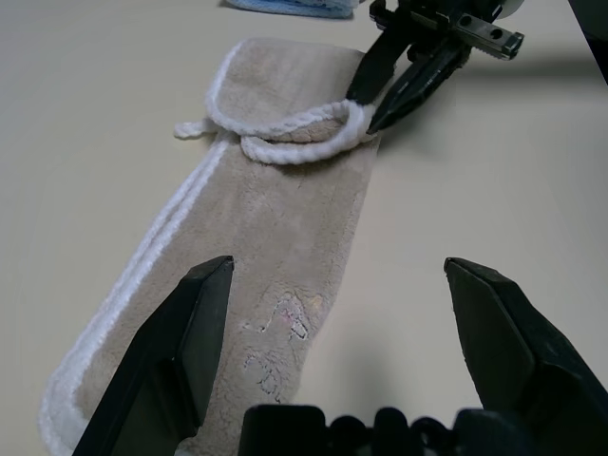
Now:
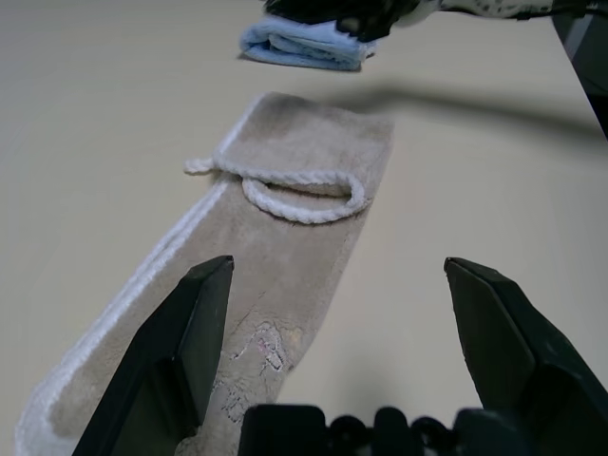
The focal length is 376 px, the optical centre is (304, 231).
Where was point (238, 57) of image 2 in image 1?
[221, 4]
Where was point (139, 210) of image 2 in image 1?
[133, 181]
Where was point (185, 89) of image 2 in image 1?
[164, 43]
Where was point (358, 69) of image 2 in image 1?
[350, 17]
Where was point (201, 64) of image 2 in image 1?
[177, 13]
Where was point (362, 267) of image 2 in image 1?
[375, 228]
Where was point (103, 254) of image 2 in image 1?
[102, 230]
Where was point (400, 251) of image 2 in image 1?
[411, 209]
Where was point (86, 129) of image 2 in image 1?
[60, 93]
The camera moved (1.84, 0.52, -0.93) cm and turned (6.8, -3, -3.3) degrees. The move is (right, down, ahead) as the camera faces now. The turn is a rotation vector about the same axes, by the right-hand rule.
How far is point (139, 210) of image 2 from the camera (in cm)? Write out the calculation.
In image 1: (133, 181)
Lens distortion: small
Without the rotation = (133, 181) rotated by (-6.8, 3, 3.3) degrees = (160, 218)
Parallax in x = 160 − 139 = 21 px
Pixels from centre = 160 − 304 = -144 px
Depth = (focal length × move right − pixels from centre × move ahead) ÷ parallax = (376 × 1.84 − (-144) × (-0.93)) ÷ 21 = (691.84 − 133.92) ÷ 21 = 557.92 ÷ 21 = 26.6 cm
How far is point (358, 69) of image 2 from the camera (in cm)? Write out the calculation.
In image 1: (350, 17)
Lens distortion: small
Without the rotation = (350, 17) rotated by (-6.8, 3, 3.3) degrees = (377, 74)
Parallax in x = 377 − 358 = 19 px
Pixels from centre = 377 − 304 = 73 px
Depth = (focal length × move right − pixels from centre × move ahead) ÷ parallax = (376 × 1.84 − 73 × (-0.93)) ÷ 19 = (691.84 − (-67.89)) ÷ 19 = 759.73 ÷ 19 = 40.0 cm
